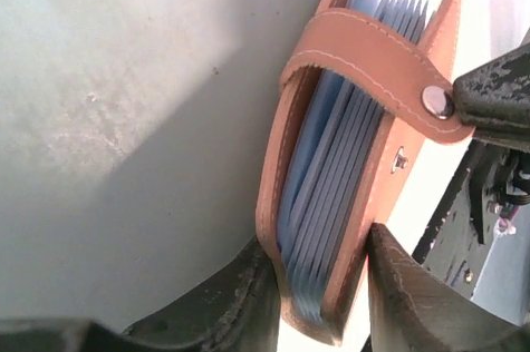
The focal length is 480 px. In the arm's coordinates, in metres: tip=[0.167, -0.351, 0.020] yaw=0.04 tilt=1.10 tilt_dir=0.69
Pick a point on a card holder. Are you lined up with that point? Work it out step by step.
Card holder: pixel (352, 128)
Going straight down, the gripper lands at: (286, 221)
Offset right in the picture ≈ -0.005 m (as if seen from straight overhead; perspective puts the point's pixel right of the landing spot)
Offset up in the picture ≈ 0.035 m
Picture right, in the arm's axes = (cos(yaw), sin(yaw)) = (cos(0.04), sin(0.04)) = (0.999, 0.040)
Picture up, in the arm's axes = (-sin(yaw), cos(yaw)) = (-0.040, 0.999)
Move = offset right × picture right + offset up × picture up = -0.005 × (0.999, 0.040) + 0.035 × (-0.040, 0.999) = (-0.006, 0.035) m
Target = tip + move = (0.167, -0.351) + (-0.006, 0.035) = (0.161, -0.316) m
Distance to move = √((-0.006)² + 0.035²) = 0.036 m
Lined up (within 0.02 m)? 0.036 ≥ 0.02, so no
